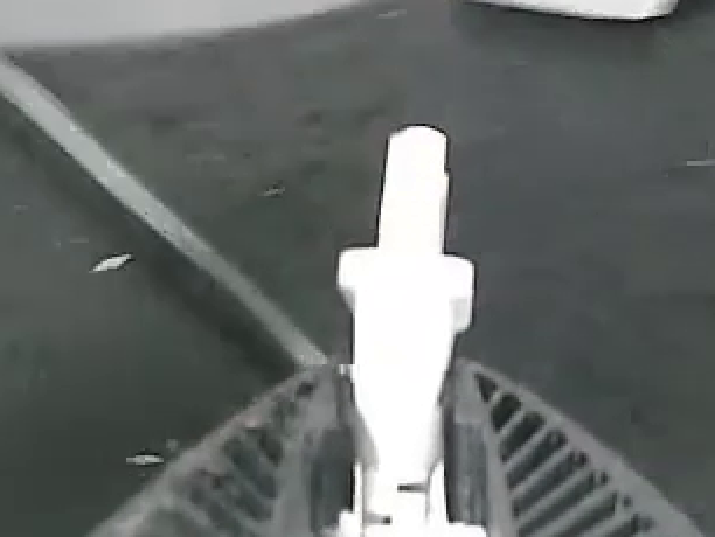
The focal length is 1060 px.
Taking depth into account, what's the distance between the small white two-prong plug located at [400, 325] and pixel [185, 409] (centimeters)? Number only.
10.0

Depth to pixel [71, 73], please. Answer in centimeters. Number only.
22.7

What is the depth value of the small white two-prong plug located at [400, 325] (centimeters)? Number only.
11.1

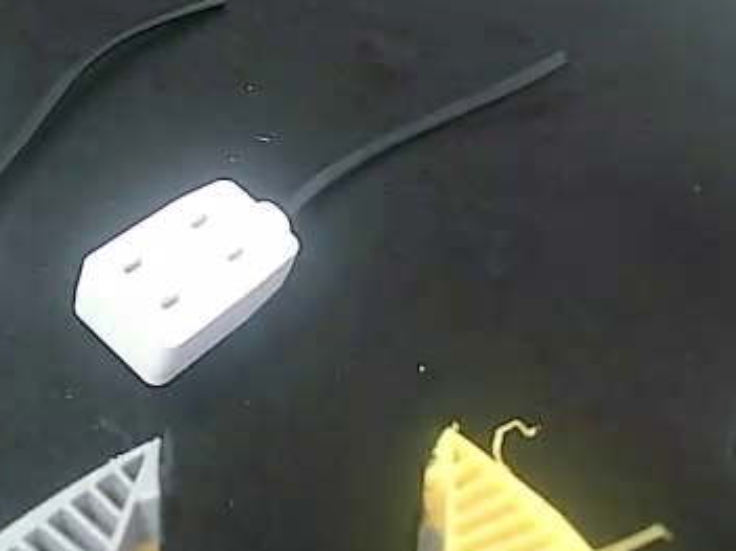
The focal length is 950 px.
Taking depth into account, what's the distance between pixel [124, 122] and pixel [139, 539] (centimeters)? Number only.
17.6

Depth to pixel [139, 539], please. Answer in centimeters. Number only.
10.3

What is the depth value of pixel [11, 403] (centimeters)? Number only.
20.0

